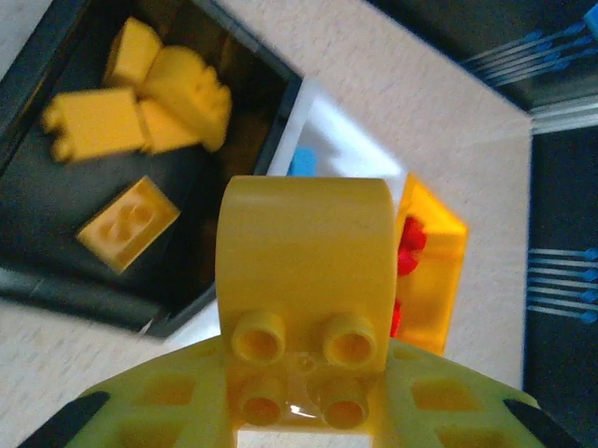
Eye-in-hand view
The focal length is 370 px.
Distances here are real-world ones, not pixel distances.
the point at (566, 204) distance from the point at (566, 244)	2.9 inches
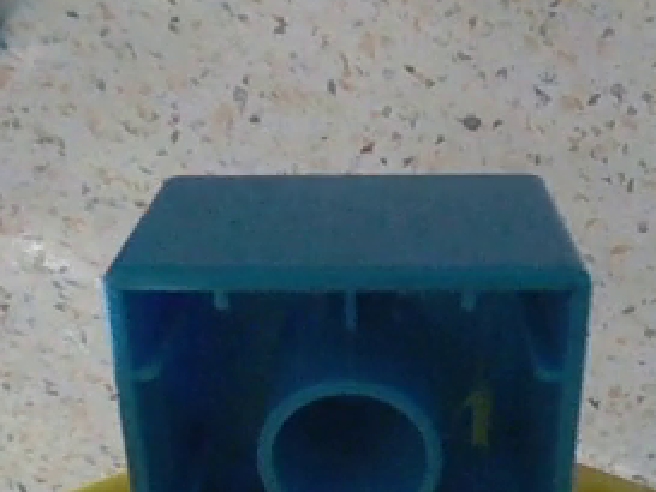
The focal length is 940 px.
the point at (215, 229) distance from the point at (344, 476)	0.9 inches
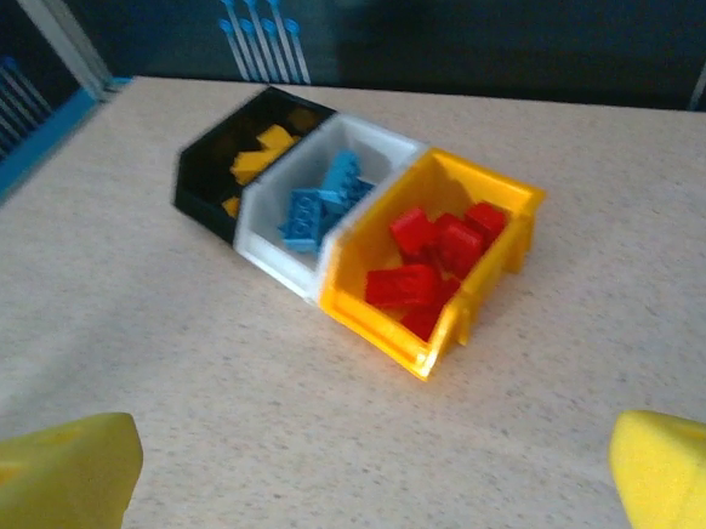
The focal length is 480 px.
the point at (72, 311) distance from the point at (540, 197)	19.5 inches
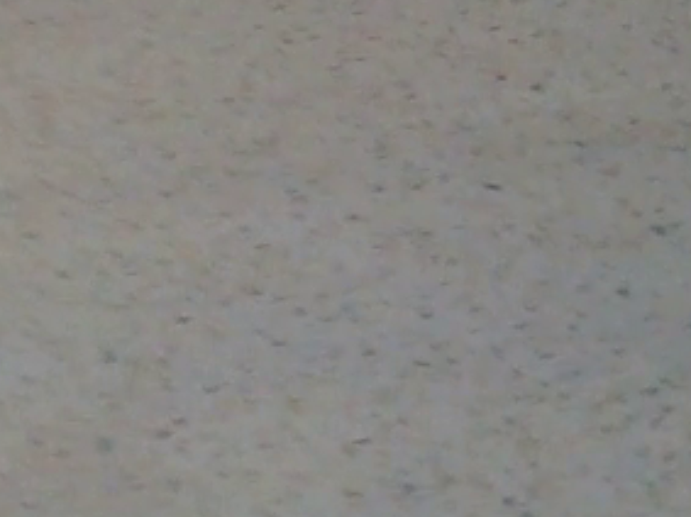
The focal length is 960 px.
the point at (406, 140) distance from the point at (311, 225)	1.9 inches
